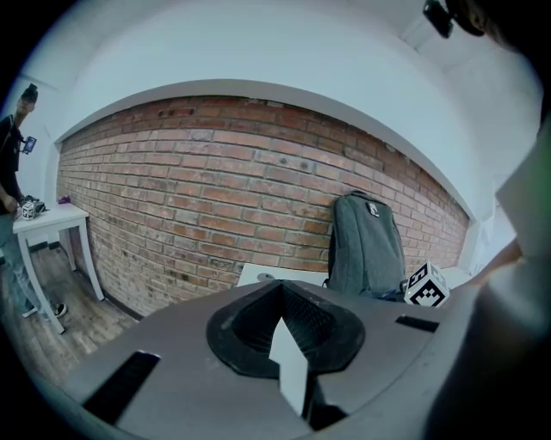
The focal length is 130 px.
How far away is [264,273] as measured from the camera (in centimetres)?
46.9

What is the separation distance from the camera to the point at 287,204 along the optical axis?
50.2 cm

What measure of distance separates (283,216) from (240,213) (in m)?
0.17

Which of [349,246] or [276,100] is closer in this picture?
[349,246]

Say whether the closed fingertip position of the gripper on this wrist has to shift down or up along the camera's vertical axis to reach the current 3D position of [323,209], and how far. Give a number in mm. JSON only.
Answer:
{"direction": "up", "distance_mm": 90}

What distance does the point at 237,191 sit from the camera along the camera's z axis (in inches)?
18.94

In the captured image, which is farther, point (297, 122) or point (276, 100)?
point (297, 122)

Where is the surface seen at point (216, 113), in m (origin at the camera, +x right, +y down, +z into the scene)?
(-0.255, -0.446, 0.427)

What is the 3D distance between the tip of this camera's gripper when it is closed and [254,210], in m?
0.41

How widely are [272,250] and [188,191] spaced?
1.405 feet

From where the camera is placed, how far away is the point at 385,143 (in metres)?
0.49

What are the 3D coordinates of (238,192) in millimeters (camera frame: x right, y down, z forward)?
(-150, -98, 482)

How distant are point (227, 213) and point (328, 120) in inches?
22.92

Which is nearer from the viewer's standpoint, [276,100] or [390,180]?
[276,100]

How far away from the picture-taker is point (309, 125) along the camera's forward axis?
1.513 feet

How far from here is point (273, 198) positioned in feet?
1.62

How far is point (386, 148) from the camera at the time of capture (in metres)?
0.49

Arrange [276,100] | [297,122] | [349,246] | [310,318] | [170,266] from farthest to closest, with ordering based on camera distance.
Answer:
[170,266] > [297,122] > [276,100] > [349,246] > [310,318]

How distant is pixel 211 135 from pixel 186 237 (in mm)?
444

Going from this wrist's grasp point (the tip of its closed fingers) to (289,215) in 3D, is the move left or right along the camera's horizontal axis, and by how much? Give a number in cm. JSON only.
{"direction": "right", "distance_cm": 4.3}

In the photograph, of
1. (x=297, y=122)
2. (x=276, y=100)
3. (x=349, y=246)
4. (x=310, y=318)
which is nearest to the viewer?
(x=310, y=318)

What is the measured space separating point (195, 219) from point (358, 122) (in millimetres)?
772

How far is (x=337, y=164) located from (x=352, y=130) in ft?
0.64

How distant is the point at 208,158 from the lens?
0.46 meters

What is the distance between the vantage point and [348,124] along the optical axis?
0.47m

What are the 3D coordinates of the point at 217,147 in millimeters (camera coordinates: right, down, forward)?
(-237, -283, 452)

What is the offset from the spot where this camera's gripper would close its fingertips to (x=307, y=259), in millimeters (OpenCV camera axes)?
(127, 130, 432)
